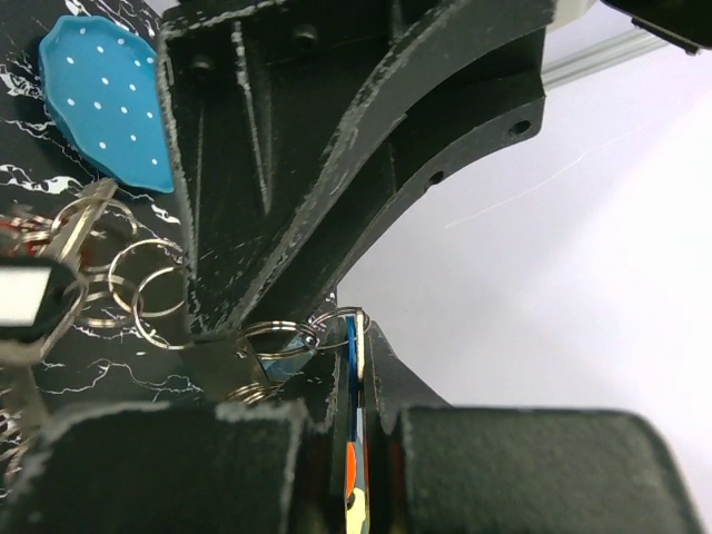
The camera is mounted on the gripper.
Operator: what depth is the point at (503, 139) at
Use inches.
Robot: Approximately 5.7 in.
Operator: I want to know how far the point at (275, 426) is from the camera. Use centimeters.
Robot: I'd estimate 3.3 cm.
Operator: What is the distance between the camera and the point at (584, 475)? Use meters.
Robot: Its depth is about 0.030 m.
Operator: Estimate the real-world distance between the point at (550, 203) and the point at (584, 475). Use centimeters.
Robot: Estimated: 75.3 cm.
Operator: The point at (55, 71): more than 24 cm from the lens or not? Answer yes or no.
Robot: Yes.
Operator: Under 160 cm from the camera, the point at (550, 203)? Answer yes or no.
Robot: Yes.
